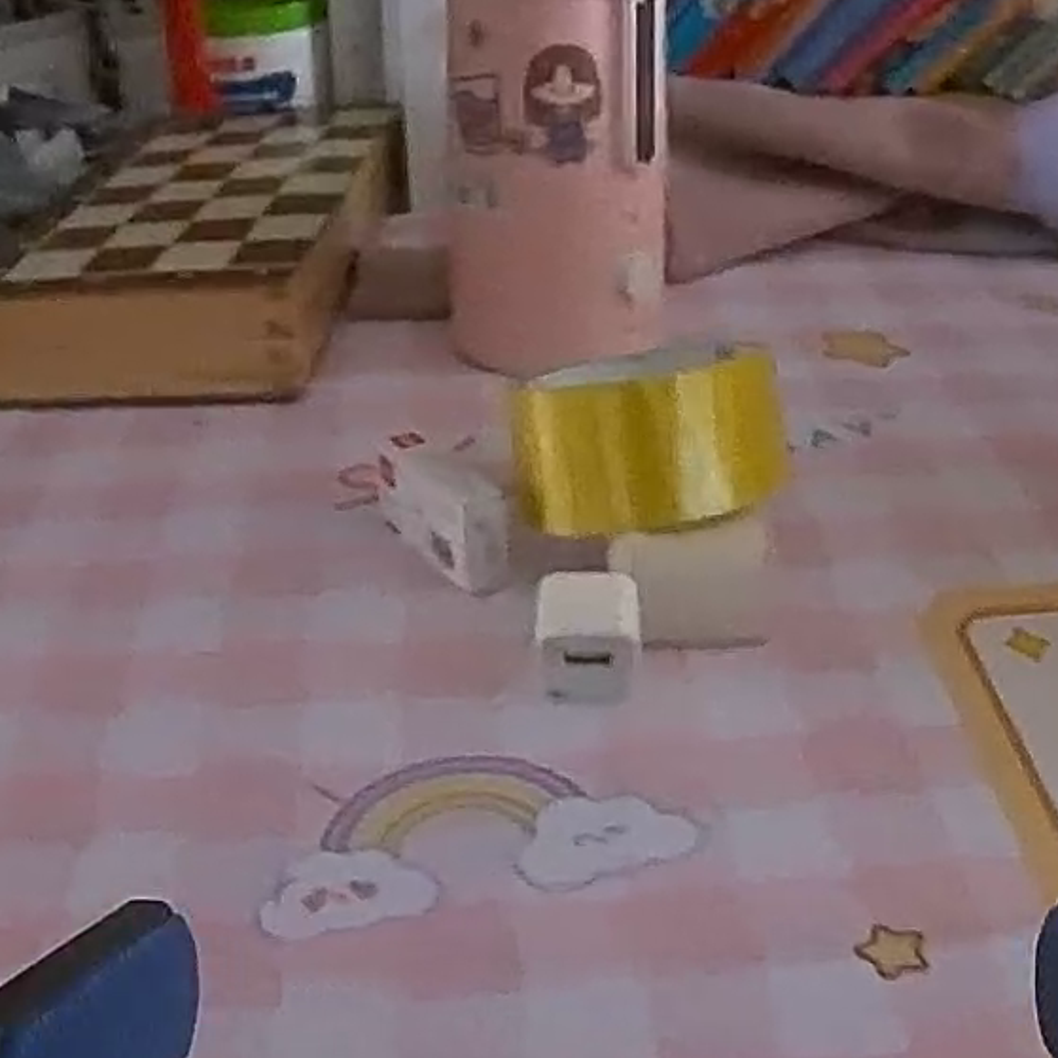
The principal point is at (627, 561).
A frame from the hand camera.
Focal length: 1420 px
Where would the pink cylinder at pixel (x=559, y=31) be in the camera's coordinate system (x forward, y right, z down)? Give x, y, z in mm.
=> (465, -23, -188)
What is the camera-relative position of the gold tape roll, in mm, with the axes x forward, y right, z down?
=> (390, 11, -37)
